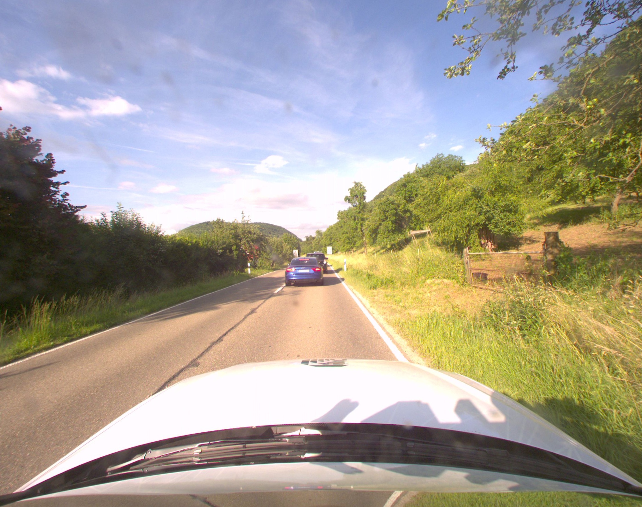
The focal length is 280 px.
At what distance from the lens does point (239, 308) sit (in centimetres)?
805

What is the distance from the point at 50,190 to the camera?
9.18 meters

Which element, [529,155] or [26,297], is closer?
[529,155]

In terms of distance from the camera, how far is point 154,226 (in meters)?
15.8

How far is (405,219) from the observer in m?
32.2

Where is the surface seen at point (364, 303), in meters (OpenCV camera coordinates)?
(1.34, 1.50, 8.56)

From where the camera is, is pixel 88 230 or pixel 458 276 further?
pixel 88 230

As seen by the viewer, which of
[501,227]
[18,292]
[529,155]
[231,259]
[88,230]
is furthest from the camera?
[231,259]

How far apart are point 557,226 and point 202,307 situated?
21.5 metres

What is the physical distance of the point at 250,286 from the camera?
14.1 metres

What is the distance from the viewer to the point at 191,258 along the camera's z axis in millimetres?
20269

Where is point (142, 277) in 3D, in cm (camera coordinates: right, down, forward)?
(-967, 130, 1515)

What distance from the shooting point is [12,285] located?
7.49 meters

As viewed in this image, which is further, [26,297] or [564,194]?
[564,194]

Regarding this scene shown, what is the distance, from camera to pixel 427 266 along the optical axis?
12448mm

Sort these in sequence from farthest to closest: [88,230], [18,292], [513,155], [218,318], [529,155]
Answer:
1. [88,230]
2. [18,292]
3. [218,318]
4. [513,155]
5. [529,155]

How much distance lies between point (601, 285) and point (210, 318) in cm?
823

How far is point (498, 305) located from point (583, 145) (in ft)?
10.9

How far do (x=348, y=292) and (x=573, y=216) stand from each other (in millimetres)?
19164

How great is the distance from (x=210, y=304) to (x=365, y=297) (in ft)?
16.8

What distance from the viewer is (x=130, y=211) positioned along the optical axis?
1405 cm

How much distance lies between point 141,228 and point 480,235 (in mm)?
19326

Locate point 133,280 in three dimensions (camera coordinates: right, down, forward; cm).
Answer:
(-955, 134, 1425)
